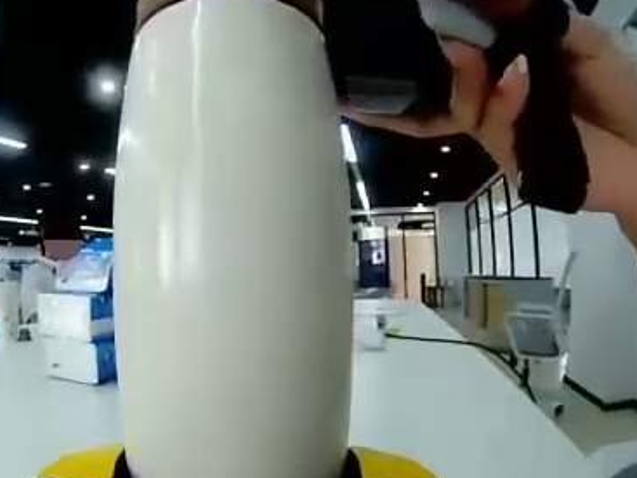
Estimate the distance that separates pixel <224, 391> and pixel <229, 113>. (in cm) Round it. It comes to 5 centimeters.
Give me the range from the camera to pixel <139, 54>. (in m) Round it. Depth: 0.07 meters.
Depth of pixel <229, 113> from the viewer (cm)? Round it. 7 centimeters, roughly.
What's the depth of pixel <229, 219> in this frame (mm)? It's 67 millimeters away.
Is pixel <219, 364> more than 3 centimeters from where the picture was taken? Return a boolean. true
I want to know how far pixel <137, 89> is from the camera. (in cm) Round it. I'd estimate 7 centimeters.
